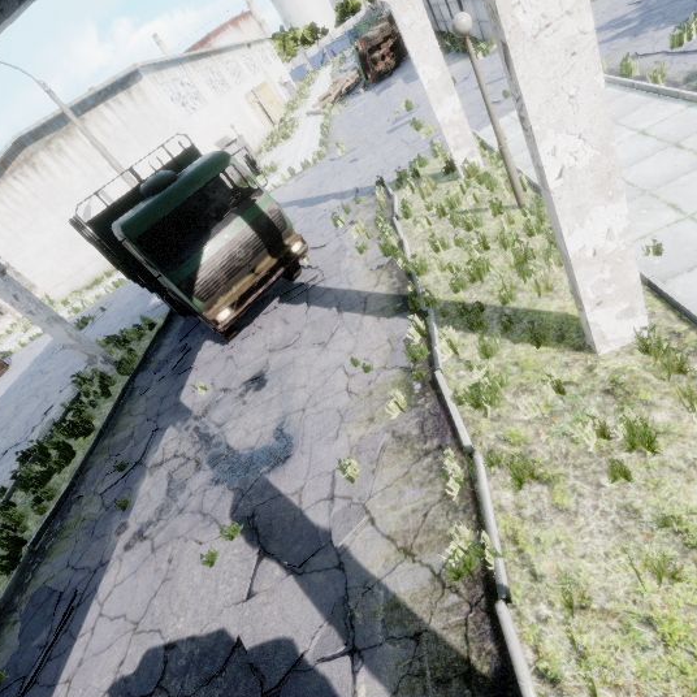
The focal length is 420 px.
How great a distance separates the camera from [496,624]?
3.71 meters

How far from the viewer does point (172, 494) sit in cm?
769

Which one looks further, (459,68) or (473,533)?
(459,68)

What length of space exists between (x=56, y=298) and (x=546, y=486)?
3650cm

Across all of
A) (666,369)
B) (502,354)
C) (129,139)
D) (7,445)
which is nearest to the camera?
(666,369)

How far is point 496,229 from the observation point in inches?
314

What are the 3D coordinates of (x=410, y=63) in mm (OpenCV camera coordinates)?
(4273, -19585, 27570)

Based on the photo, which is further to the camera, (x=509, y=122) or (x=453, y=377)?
(x=509, y=122)

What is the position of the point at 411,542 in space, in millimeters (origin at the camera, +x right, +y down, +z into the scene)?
(705, 2125, 4636)

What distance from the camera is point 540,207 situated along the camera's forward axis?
7122mm

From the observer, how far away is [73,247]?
1145 inches

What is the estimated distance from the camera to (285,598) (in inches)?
197

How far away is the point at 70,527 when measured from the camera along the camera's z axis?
347 inches

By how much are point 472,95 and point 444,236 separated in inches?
376

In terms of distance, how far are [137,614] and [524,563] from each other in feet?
17.8

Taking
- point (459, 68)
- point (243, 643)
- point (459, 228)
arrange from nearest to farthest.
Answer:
point (243, 643), point (459, 228), point (459, 68)

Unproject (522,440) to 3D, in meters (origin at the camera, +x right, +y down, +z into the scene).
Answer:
(2.00, 1.04, 4.73)

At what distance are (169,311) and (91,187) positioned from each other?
56.1ft

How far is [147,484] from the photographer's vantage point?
8.37 metres

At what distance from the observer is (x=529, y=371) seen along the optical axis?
5302 mm

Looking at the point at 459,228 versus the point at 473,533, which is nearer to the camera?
the point at 473,533

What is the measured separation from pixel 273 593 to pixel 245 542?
0.91 m

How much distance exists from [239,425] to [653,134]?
9.46 m
